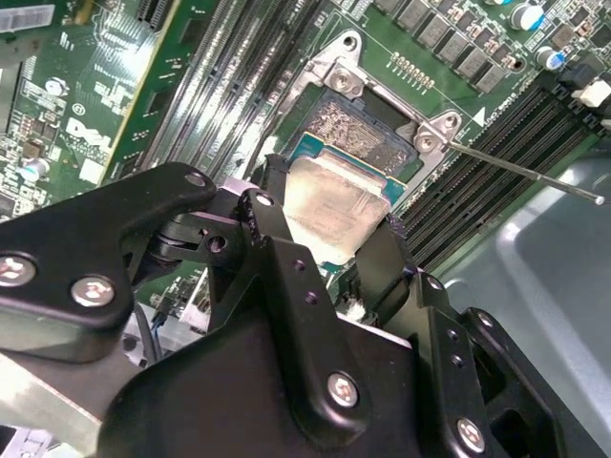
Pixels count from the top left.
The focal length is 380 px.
Measured in 3D, the distance from the thin metal rod at <520, 172> to the cpu at <329, 200> is 6.6 centimeters.
As for the surface at <481, 28> and the surface at <536, 202>, the farther away is the surface at <536, 202>.
The thin metal rod at <520, 172> sits 12.7 centimeters from the camera.
The distance from the surface at <540, 204> to the surface at <481, 28> is 9.2 centimeters.
The cpu at <329, 200> is more remote from the camera than the surface at <416, 419> by 7.0 centimeters.
The distance between the lens and the surface at <562, 65> is 14.8 centimeters.
The distance separating the surface at <416, 419> and the surface at <97, 254> is roughly 6.7 centimeters.
